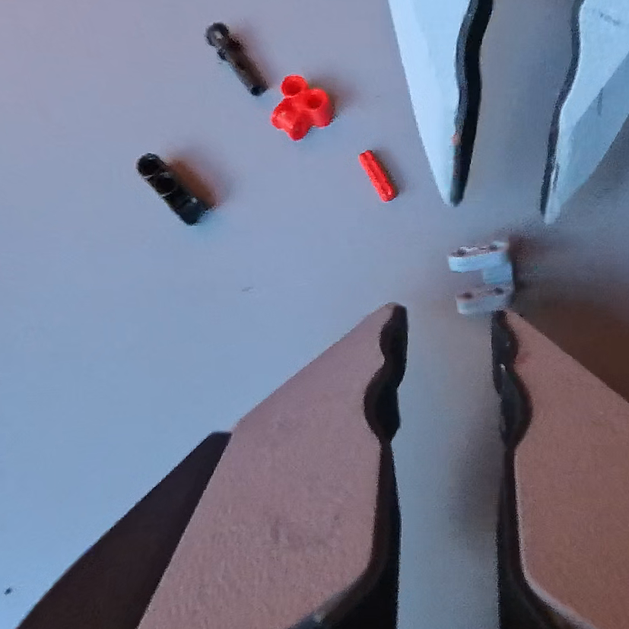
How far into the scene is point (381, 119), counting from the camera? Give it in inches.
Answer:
7.3 inches
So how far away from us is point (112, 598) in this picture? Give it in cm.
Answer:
7.4 centimeters
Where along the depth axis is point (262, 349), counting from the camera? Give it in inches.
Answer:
6.9 inches
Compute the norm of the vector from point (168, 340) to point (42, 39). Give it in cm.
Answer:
11.3 centimeters
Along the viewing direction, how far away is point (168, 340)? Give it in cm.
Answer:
18.4 centimeters
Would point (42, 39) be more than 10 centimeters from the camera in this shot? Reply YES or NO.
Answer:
YES
